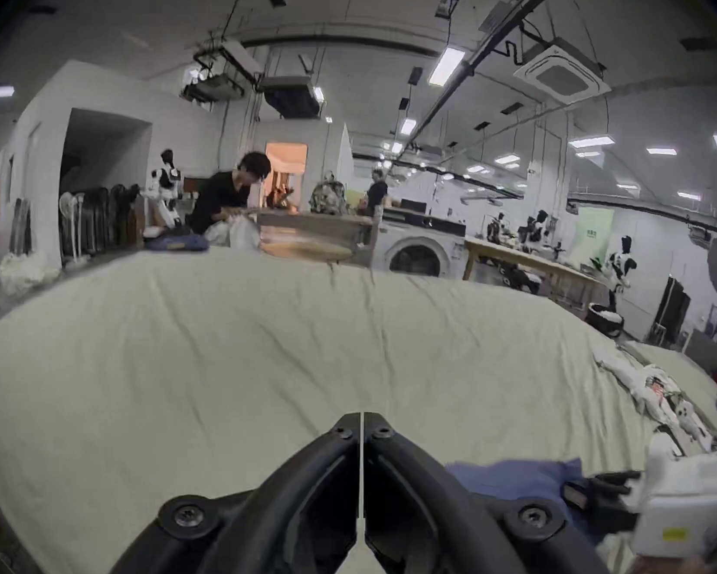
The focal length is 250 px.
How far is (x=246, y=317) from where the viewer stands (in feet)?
1.487

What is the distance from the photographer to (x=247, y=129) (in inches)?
196.66

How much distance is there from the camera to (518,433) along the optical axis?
0.271 metres

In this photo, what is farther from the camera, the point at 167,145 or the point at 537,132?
the point at 537,132

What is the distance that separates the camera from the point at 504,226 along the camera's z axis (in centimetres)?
606.0

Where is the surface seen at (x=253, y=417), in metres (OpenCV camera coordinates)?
(-0.124, 0.151, 0.244)

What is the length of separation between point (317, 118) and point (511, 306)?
262.80 inches

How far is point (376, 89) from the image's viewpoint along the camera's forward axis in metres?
6.510

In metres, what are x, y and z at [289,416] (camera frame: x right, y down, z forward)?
(-0.083, 0.153, 0.260)

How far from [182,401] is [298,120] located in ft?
23.037

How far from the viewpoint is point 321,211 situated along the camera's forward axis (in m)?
1.695

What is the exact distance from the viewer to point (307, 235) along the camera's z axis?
172.0 cm

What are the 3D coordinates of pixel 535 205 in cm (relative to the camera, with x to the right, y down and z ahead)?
(467.4, -227.1, 529.9)

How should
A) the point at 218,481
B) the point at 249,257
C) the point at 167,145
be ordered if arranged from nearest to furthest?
the point at 218,481
the point at 249,257
the point at 167,145

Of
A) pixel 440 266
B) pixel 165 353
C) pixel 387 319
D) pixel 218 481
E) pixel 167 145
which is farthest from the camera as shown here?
pixel 167 145

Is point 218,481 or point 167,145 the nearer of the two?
point 218,481

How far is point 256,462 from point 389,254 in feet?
4.847

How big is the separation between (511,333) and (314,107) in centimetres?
646.5

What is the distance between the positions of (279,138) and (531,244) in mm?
6314

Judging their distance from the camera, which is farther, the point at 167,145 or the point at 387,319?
the point at 167,145

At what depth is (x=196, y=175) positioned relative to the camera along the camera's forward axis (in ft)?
14.852

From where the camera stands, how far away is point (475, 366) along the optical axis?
0.424 meters

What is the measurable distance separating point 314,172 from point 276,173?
1139mm
